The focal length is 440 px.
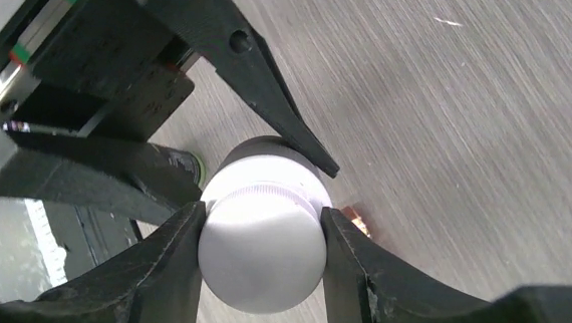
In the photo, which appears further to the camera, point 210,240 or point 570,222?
point 570,222

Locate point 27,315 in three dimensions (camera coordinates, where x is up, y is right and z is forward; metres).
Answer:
(-0.015, -0.026, 0.042)

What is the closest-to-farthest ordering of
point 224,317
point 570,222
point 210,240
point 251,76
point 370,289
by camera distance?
point 370,289 < point 210,240 < point 251,76 < point 570,222 < point 224,317

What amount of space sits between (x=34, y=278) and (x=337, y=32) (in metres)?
0.446

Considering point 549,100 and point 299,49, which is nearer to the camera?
point 549,100

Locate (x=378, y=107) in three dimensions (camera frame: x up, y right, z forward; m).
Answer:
(0.050, 0.086, 0.411)

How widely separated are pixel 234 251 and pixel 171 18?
73mm

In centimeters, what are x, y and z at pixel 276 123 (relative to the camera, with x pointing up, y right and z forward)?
(1.5, -0.4, 17.4)

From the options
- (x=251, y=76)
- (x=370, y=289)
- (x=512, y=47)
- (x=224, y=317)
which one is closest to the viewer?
(x=370, y=289)

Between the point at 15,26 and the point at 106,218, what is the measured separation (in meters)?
0.394

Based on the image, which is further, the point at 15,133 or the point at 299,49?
the point at 299,49

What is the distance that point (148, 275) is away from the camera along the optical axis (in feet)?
0.278

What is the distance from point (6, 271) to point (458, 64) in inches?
21.98

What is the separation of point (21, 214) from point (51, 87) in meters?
0.455

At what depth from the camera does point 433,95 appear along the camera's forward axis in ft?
1.306

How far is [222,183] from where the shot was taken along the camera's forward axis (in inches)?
5.95

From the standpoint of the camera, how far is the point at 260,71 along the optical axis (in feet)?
0.530

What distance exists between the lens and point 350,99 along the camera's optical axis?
0.419 meters

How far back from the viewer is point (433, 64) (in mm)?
401

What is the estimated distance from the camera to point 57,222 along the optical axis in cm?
49.9

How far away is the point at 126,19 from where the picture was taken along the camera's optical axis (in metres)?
0.141

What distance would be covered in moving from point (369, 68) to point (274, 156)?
0.946 ft

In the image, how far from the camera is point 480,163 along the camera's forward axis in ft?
1.252
